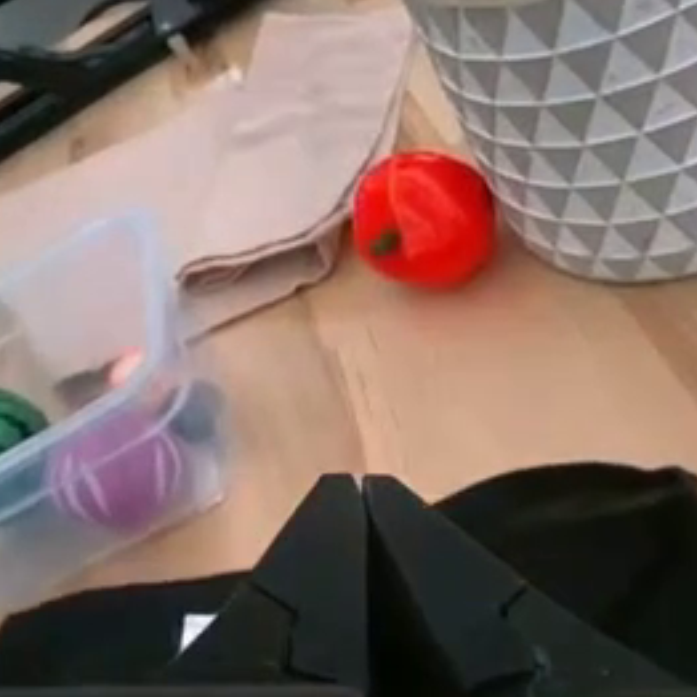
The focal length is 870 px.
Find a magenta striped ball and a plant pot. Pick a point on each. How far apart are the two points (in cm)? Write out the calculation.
Magenta striped ball: pixel (115, 466), depth ≈ 31.2 cm
Plant pot: pixel (647, 78), depth ≈ 25.1 cm
Offset in the image plane ≈ 20.5 cm
Depth offset = 31.2 − 25.1 = 6.1 cm
Distance = √(offset in the image plane² + depth offset²) = √(20.5² + 6.1²) = 21.4 cm
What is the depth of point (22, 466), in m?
0.295
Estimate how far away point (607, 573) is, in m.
0.246
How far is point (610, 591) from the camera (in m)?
0.242
